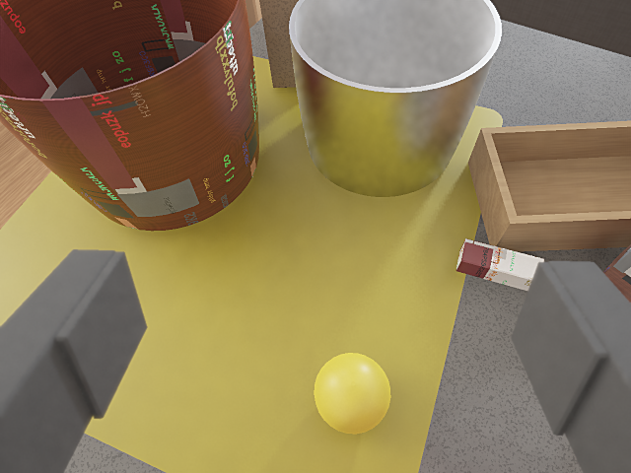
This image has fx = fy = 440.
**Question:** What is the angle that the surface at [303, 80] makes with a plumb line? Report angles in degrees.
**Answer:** 1°

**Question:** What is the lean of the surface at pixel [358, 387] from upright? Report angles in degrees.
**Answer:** 81°

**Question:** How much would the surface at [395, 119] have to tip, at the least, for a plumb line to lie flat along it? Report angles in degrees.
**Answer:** 1°

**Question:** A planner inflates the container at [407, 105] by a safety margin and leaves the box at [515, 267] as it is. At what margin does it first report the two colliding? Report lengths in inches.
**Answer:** 2.2 in

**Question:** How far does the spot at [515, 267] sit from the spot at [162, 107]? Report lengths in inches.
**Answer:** 9.3 in

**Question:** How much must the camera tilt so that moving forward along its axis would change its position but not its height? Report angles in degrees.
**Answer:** 59°

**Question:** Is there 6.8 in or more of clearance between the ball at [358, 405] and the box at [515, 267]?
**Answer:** no

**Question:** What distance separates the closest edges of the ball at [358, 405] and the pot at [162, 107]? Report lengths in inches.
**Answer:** 5.7 in

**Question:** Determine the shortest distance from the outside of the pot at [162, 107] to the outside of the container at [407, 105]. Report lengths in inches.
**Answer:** 1.0 in

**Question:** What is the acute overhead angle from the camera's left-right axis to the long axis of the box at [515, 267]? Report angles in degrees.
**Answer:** 19°

